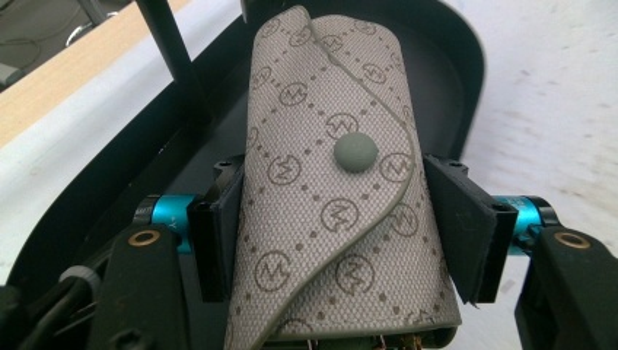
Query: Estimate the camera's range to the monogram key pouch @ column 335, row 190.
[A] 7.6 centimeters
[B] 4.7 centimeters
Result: [A] 7.6 centimeters
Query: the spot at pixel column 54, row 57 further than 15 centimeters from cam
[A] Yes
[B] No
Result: [A] Yes
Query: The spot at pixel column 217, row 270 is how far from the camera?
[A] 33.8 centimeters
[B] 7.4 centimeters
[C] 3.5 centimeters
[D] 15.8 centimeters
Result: [B] 7.4 centimeters
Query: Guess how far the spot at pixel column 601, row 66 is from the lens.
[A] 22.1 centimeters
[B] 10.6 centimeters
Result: [A] 22.1 centimeters
